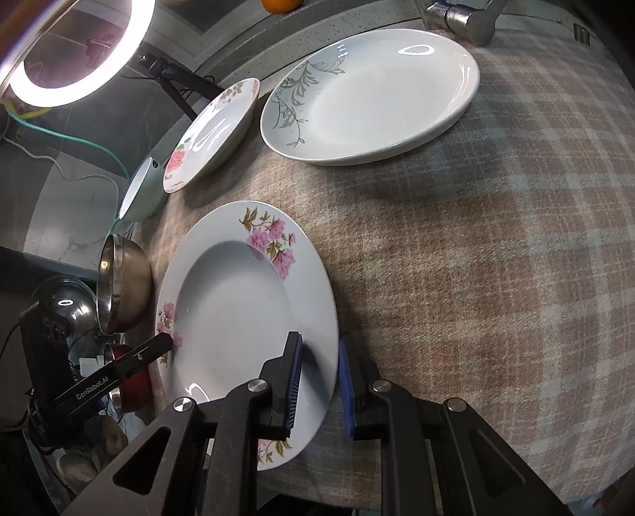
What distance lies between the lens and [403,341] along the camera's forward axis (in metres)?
0.124

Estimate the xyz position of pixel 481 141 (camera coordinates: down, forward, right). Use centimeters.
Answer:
(-8.7, 11.5, 10.5)

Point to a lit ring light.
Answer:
(79,52)

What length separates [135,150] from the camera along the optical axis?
43.5cm

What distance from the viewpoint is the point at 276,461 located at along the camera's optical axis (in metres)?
0.114

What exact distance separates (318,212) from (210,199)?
14.5 cm

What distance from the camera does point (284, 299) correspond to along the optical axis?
0.499 ft

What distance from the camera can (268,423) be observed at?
65mm

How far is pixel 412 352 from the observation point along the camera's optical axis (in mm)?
120

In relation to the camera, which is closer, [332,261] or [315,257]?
[315,257]

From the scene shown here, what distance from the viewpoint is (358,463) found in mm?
120

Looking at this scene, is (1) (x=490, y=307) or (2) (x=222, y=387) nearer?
(1) (x=490, y=307)

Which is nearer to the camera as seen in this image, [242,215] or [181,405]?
[181,405]

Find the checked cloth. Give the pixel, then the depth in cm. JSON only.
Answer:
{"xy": [476, 258], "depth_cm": 11.1}

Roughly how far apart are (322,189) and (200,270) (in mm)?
124

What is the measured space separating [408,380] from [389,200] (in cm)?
10.5

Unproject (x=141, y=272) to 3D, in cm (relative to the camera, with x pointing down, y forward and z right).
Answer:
(-0.5, 26.0, -23.1)

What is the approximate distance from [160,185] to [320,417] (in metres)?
0.365

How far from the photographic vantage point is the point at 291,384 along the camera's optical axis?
0.268 ft
